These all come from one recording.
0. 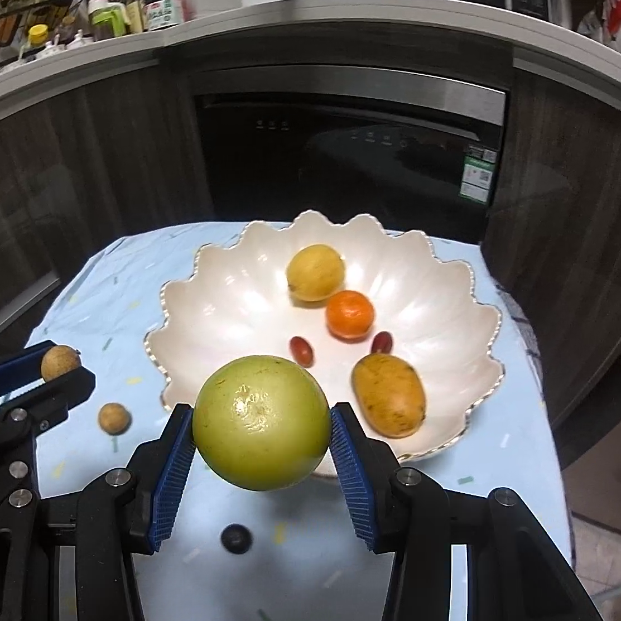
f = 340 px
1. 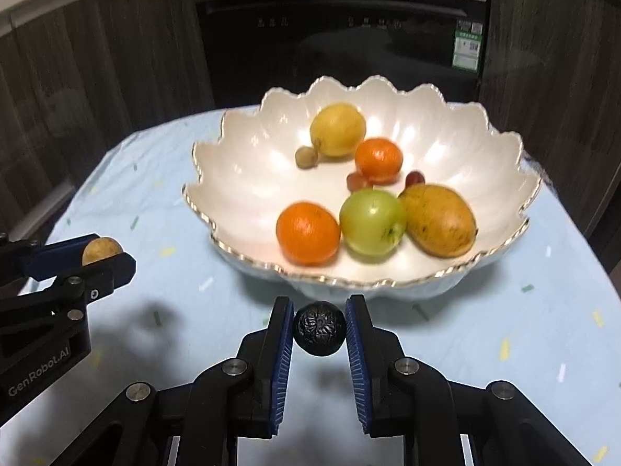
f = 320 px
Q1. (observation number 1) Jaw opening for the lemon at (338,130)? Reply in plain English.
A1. Approximately 56 millimetres.

